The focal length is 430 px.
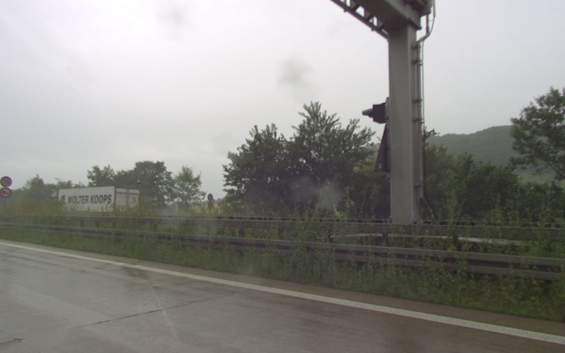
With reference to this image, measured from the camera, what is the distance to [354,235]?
858 cm

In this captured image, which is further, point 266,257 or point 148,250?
point 148,250

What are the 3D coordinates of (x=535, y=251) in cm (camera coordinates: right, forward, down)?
(362, 604, 104)

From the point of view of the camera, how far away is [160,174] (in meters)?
71.2

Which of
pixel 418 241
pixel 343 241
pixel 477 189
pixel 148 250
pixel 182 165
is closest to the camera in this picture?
pixel 418 241

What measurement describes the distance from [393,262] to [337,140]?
30699 millimetres

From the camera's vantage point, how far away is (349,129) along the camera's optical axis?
40.4m

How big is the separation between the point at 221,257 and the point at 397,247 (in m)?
4.62

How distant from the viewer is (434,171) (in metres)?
33.8

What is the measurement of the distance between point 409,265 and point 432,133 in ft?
90.5

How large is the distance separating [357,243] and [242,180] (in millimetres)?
37695

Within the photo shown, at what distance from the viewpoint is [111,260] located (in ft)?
39.3

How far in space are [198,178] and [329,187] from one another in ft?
86.5

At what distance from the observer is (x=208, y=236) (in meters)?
10.9

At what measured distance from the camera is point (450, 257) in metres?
6.81

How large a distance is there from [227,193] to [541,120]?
29727mm

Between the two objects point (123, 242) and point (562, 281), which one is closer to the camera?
point (562, 281)

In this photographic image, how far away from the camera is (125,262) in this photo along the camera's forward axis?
12651 millimetres

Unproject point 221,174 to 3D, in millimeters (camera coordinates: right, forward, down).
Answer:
(-6374, 45380, -244)

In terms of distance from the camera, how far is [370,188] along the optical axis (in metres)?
34.6

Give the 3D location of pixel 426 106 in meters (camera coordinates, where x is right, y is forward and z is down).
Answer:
(2.94, 8.82, -1.39)

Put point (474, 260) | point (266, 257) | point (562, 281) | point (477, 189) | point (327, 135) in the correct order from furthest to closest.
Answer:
point (327, 135)
point (477, 189)
point (266, 257)
point (474, 260)
point (562, 281)

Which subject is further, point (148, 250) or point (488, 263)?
point (148, 250)
